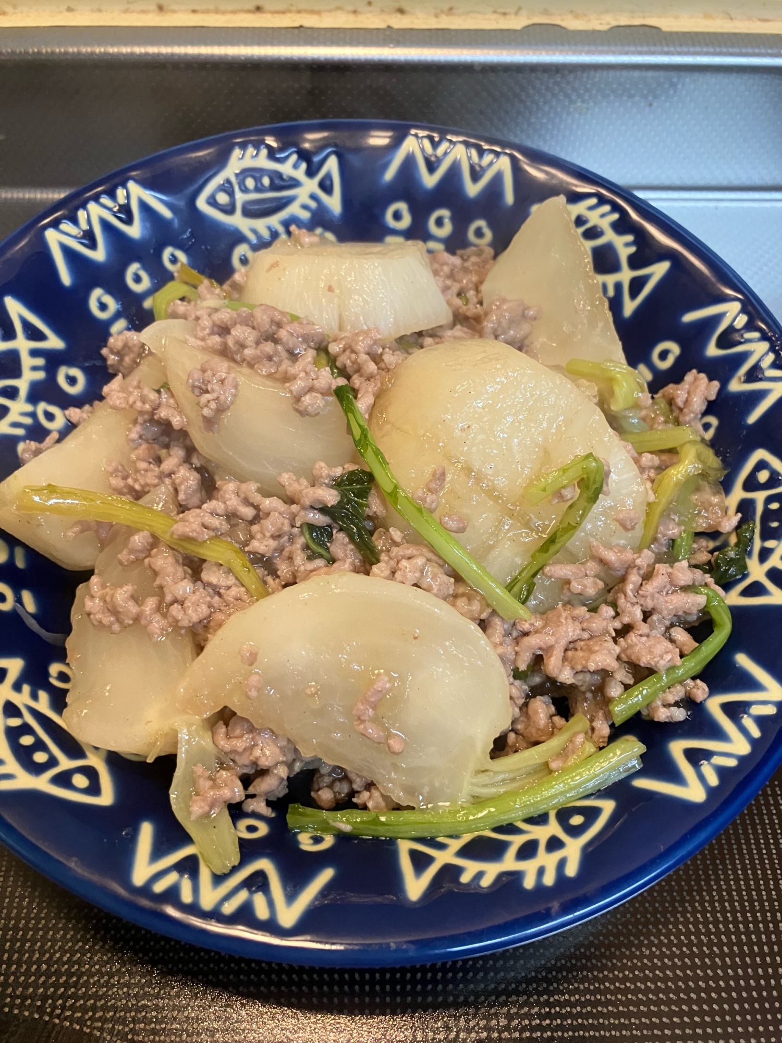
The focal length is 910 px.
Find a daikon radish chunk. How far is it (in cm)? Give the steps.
Location: (346, 663)
Edges: (211, 641), (509, 719)
Apparent size = sqrt((509 - 211)**2 + (719 - 641)**2) = 308 px
Physical size ~ 6.1 cm
Distance from the camera = focal length * physical size / apparent size = 910 * 6.1 / 308 = 18.0 cm
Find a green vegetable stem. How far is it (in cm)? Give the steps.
Location: (481, 810)
Edges: (288, 826), (638, 766)
Apparent size = sqrt((638 - 288)**2 + (826 - 766)**2) = 355 px
Physical size ~ 7.2 cm
Distance from the camera = focal length * physical size / apparent size = 910 * 7.2 / 355 = 18.5 cm
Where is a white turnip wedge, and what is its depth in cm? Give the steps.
Location: (500, 450)
Edges: (396, 369), (636, 544)
Apparent size = sqrt((636 - 396)**2 + (544 - 369)**2) = 297 px
Physical size ~ 6.6 cm
Distance from the camera = focal length * physical size / apparent size = 910 * 6.6 / 297 = 20.2 cm
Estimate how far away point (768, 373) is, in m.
0.225
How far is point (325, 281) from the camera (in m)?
0.232
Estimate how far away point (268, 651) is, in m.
0.180
